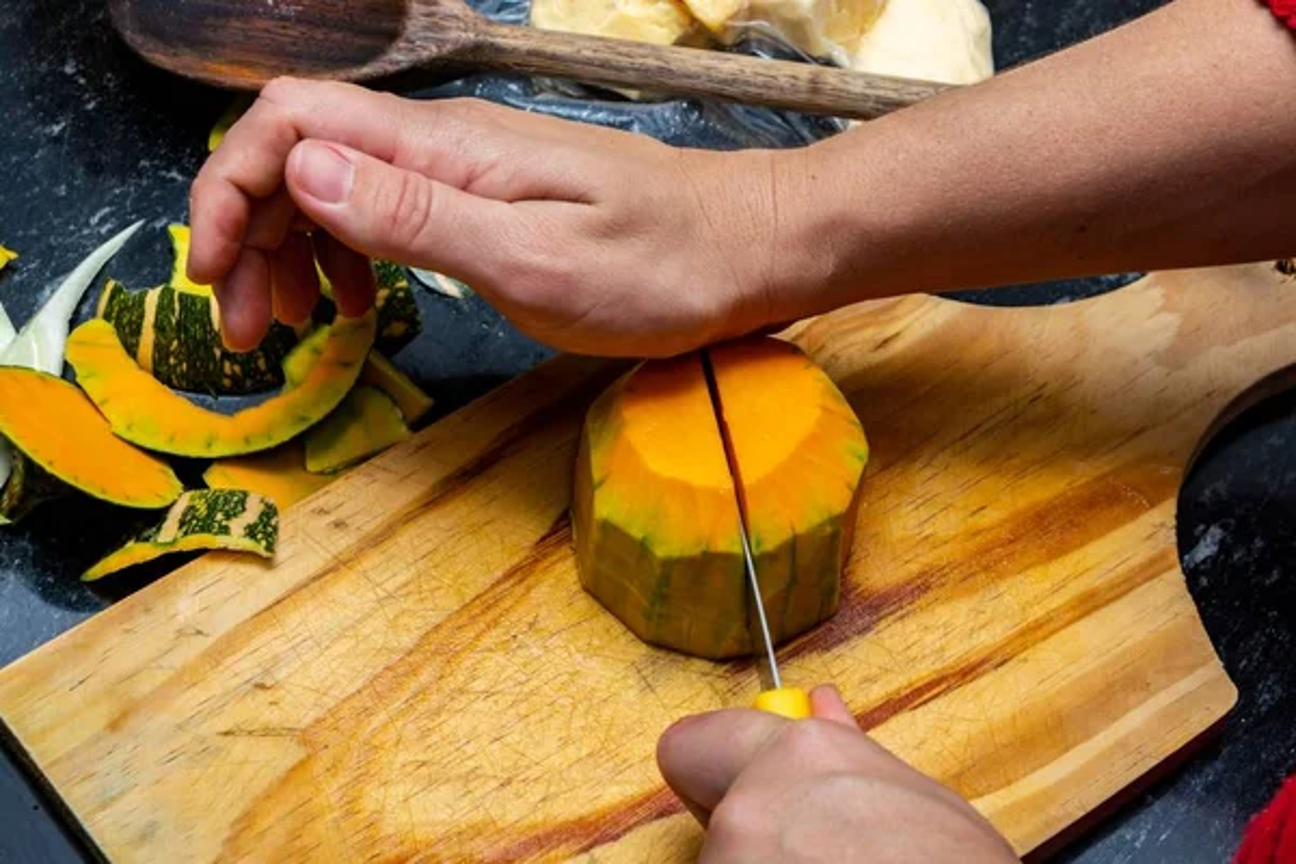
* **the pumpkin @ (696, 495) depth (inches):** 23.4
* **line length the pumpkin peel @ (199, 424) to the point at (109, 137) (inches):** 5.8
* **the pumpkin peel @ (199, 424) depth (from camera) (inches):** 26.2
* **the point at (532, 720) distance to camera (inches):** 24.1
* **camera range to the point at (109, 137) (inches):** 29.9
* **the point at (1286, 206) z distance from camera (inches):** 23.7
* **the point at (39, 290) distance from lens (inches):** 28.3
